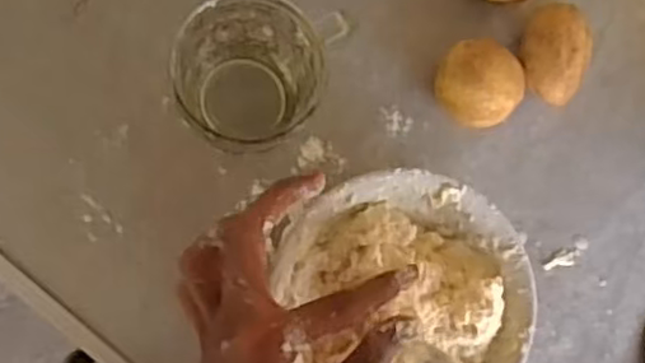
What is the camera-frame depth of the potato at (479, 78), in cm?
53.6
